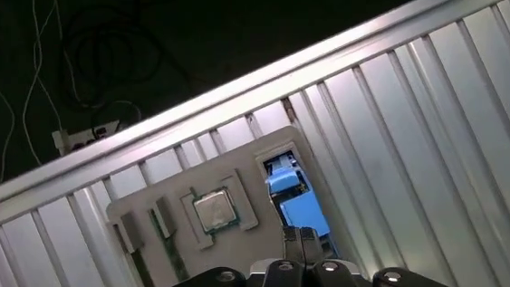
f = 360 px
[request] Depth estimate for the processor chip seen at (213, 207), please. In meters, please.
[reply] Somewhere near 0.341 m.
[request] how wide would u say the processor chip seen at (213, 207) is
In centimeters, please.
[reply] 3.3 cm wide.
